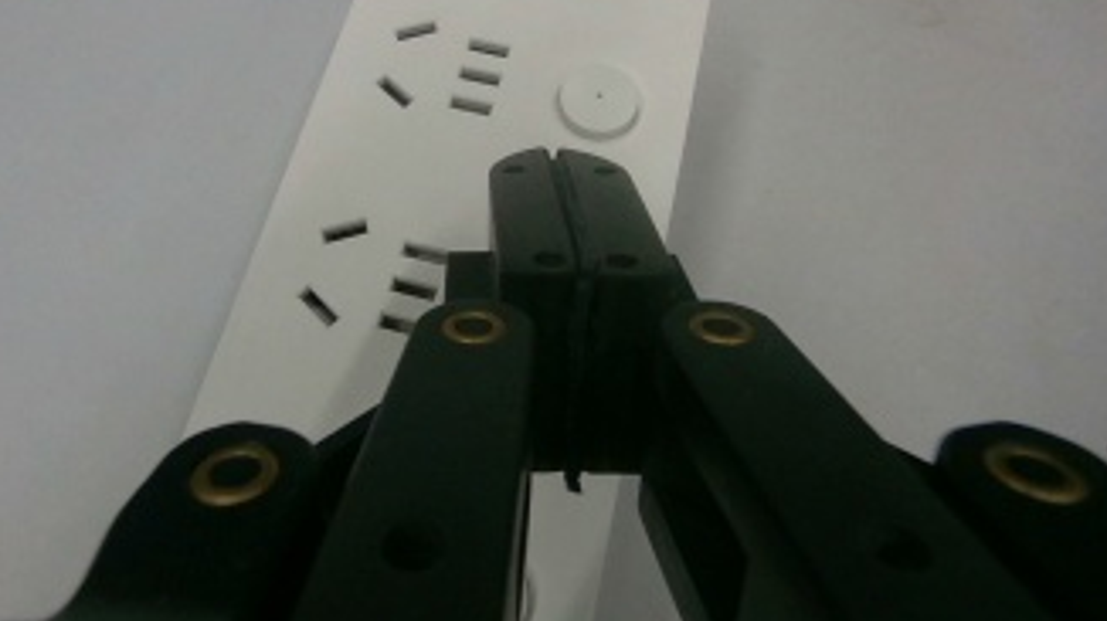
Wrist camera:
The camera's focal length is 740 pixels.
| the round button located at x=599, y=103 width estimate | 0.6 inches. |
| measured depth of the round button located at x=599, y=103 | 5.3 inches. |
